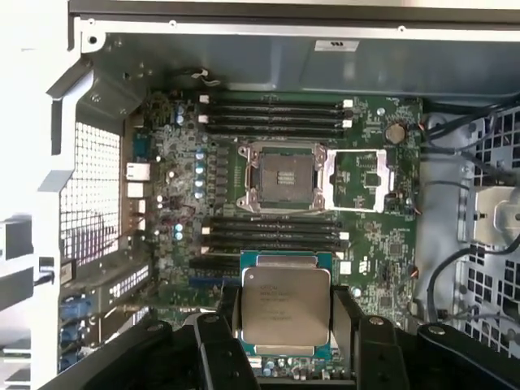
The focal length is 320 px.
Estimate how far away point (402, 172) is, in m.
0.34
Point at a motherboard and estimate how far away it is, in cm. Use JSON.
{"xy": [382, 244], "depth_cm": 34.8}
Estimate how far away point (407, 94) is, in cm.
33.7
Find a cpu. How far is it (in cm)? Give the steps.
Position in the image: (286, 305)
Opposite edges: (282, 355), (283, 252)
Apparent span = sqrt((283 - 282)^2 + (355 - 252)^2) = 103 px
True span: about 5.0 cm
Distance = focal length * true span / apparent span = 320 * 5.0 / 103 = 15.5 cm
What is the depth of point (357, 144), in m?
0.34
